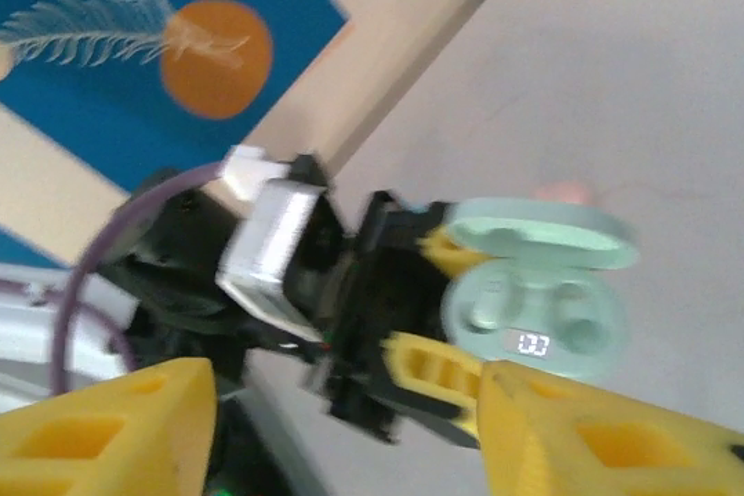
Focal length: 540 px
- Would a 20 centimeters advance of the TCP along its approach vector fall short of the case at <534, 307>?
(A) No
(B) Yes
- (A)
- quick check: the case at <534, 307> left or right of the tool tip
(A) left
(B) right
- (B)
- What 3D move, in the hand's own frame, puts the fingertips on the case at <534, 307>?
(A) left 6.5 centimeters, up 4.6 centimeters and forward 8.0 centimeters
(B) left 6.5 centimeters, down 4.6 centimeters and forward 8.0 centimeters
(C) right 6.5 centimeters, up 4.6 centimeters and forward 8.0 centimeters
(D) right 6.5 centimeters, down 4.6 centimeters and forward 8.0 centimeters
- (D)
